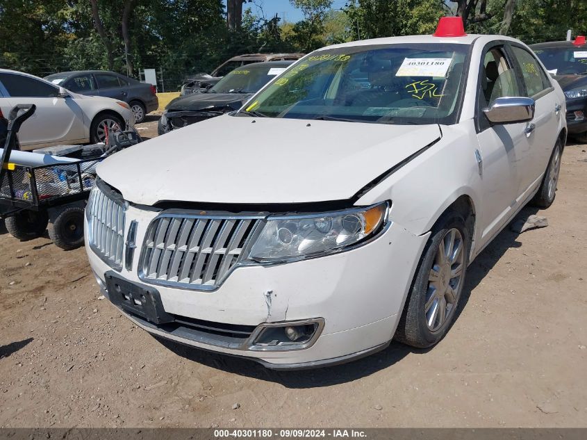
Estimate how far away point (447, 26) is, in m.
3.871
